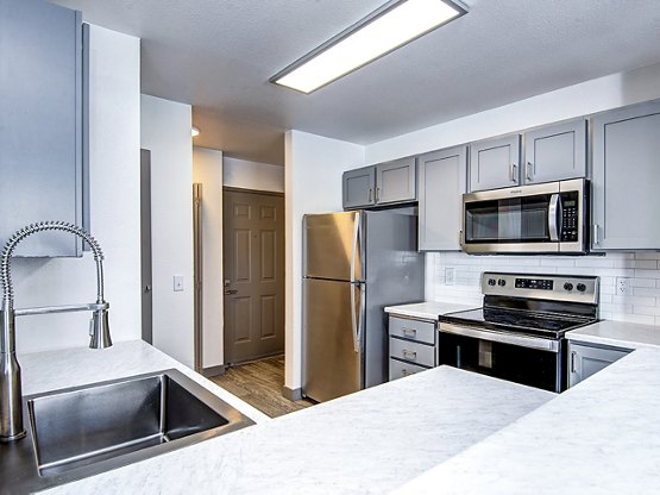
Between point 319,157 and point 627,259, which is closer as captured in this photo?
point 627,259

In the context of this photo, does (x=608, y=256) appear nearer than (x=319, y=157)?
Yes

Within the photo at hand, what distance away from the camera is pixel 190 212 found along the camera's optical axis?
9.39ft

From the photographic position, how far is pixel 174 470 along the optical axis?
759 mm

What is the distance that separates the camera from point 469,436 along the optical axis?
865mm

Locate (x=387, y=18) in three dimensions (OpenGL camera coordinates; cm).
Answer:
(25, 99, -176)

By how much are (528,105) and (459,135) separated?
565 mm

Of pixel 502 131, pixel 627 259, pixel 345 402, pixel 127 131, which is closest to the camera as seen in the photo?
pixel 345 402

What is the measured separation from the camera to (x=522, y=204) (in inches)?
98.8

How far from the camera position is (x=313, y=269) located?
3466 mm

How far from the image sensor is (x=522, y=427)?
0.71 m

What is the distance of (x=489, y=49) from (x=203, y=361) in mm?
3733

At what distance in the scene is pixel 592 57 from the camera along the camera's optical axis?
2.17 m

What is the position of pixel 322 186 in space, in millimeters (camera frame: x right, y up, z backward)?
(-65, 566, -3766)

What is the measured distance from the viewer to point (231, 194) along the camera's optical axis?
4.63 m

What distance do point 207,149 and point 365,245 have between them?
2.23 metres

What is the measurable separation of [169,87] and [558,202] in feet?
8.10

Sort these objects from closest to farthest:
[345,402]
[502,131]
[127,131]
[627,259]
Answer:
[345,402] → [127,131] → [627,259] → [502,131]

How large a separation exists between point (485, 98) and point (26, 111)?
2.57 m

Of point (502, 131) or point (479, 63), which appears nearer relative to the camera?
point (479, 63)

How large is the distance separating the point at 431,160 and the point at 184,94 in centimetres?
182

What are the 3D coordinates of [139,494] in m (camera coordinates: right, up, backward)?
(-0.32, -0.41, -0.68)

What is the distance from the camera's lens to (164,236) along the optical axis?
9.13 feet
